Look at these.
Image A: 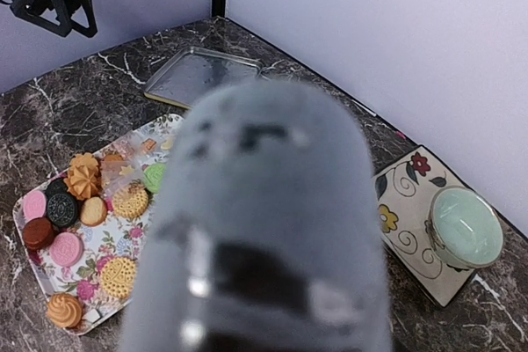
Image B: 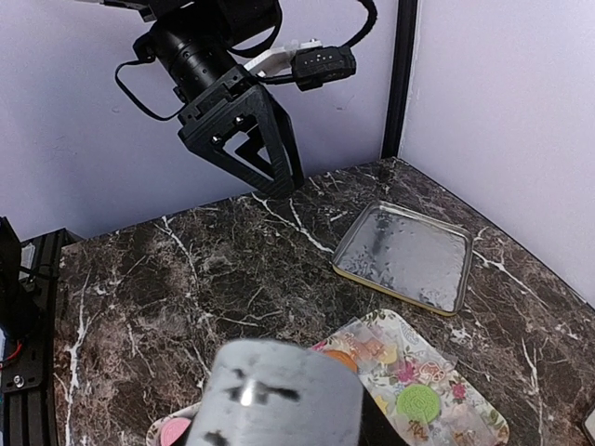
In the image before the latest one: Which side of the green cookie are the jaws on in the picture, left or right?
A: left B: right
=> B
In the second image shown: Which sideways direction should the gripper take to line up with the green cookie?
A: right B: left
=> A
